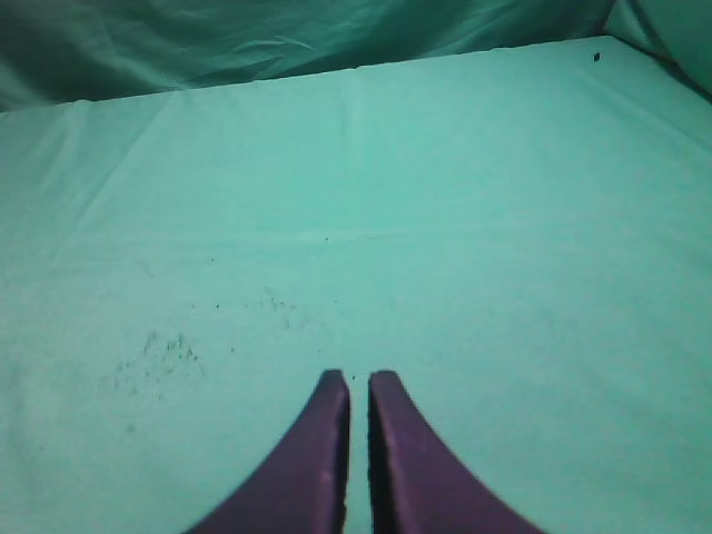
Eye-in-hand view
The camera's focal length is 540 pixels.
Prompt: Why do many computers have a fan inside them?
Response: The fan moves air over hot parts to keep them from overheating.

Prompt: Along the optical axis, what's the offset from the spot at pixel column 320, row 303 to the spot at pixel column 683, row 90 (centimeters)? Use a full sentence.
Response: Relative to the spot at pixel column 320, row 303, the spot at pixel column 683, row 90 is further back by 14.4 centimetres.

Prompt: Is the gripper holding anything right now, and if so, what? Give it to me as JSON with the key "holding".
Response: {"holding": null}

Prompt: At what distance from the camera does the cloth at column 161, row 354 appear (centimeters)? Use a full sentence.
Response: The cloth at column 161, row 354 has a depth from the camera of 33.2 centimetres.

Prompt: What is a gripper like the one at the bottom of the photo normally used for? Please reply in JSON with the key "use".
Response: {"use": "grasping and moving objects"}

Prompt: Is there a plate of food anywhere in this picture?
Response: No, there isn't.

